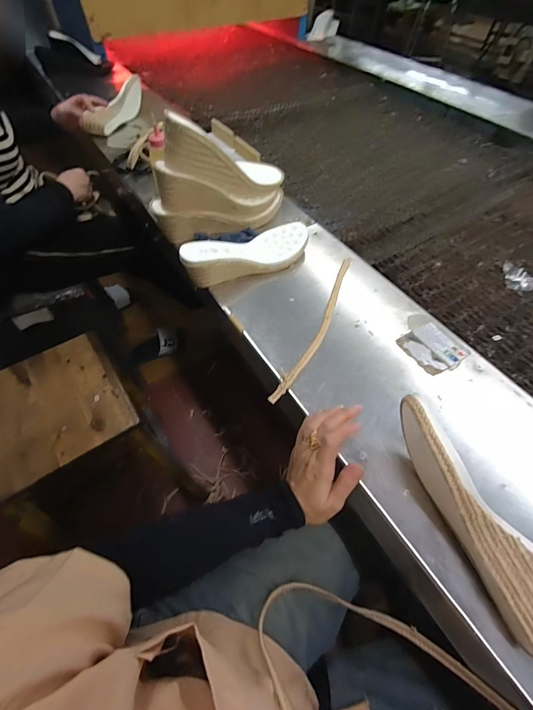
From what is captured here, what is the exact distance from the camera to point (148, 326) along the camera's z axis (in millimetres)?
1530

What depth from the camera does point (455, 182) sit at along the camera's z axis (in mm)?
770

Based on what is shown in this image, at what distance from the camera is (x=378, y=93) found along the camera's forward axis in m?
1.084

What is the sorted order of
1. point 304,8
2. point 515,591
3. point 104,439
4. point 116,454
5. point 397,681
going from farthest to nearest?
point 304,8 > point 116,454 > point 104,439 > point 397,681 > point 515,591

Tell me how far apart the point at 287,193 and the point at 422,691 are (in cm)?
84.0

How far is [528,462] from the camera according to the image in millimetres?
385

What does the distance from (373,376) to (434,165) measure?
0.708m

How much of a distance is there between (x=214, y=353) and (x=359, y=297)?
0.880 m

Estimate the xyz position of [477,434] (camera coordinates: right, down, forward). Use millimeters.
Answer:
(251, 94, 397)

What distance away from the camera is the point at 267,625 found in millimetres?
414

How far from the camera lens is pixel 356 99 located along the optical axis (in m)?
1.058

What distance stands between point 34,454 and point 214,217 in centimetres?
51.5

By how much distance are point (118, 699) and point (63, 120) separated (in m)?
1.067

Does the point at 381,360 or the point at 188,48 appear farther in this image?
the point at 188,48

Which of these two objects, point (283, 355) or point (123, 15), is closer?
point (283, 355)

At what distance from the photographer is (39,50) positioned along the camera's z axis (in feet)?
3.326

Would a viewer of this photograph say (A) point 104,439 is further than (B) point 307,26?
No

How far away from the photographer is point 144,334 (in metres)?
1.517

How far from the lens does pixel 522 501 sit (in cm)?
36.3

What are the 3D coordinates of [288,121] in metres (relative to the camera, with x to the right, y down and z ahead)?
(0.068, -0.719, 0.974)

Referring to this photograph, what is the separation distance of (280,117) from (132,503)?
129.1 cm

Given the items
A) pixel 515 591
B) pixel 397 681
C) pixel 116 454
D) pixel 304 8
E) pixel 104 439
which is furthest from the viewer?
pixel 304 8

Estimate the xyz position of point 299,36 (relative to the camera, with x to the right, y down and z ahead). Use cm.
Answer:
(14.8, -143.1, 140.5)
